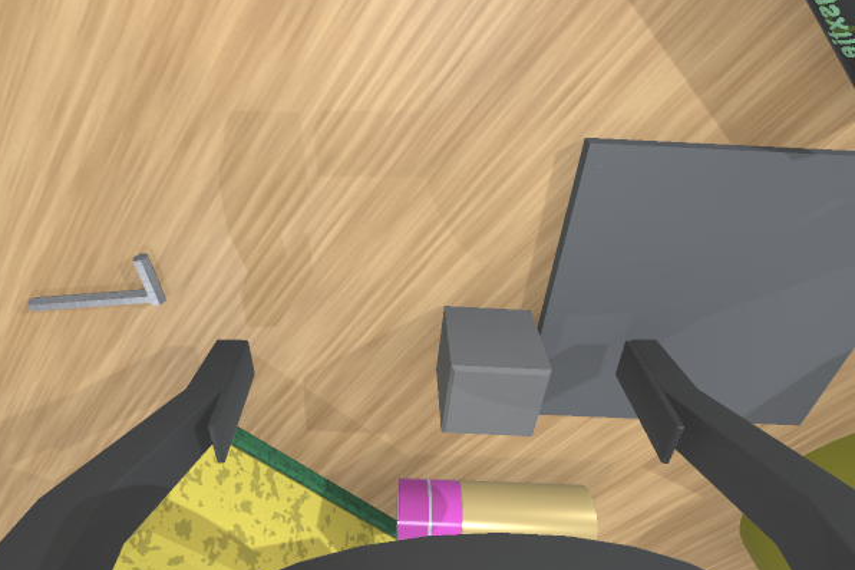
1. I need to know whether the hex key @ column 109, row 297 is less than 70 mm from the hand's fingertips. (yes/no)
no
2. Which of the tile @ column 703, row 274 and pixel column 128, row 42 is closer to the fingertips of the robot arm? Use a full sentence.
The fingertips lie closer to one of the tile @ column 703, row 274 and pixel column 128, row 42: the tile @ column 703, row 274.
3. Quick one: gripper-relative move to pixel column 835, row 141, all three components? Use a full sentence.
I can touch pixel column 835, row 141 with my fingertips by moving 87 mm to the right, 57 mm up and 9 mm forward.
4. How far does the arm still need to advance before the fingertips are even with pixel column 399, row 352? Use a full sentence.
The along-axis distance from the fingertips to pixel column 399, row 352 works out to 10 mm.
